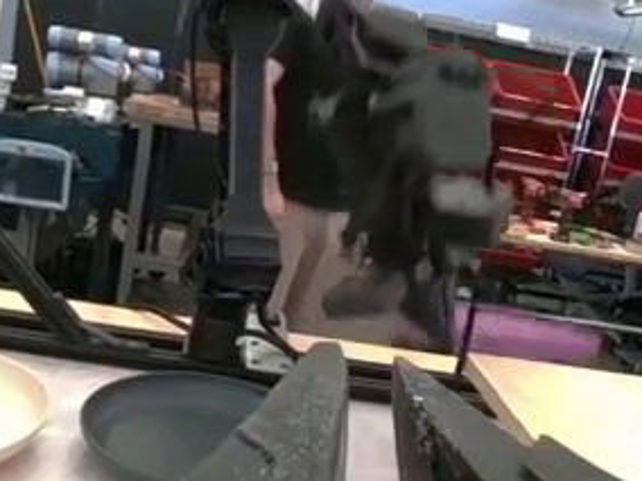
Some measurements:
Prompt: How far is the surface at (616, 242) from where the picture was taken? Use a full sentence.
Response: The range from the camera to the surface at (616, 242) is 3.1 m.

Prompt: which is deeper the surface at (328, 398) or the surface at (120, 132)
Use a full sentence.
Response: Checking the surface at (328, 398) against the surface at (120, 132), the farther from the camera turns out to be the surface at (120, 132).

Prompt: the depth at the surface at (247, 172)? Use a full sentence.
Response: The range from the camera to the surface at (247, 172) is 0.7 m.

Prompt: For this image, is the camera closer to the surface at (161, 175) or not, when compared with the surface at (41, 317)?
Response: No.

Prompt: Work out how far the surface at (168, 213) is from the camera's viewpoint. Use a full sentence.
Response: As far as I can tell, the surface at (168, 213) is 2.9 m from the camera.

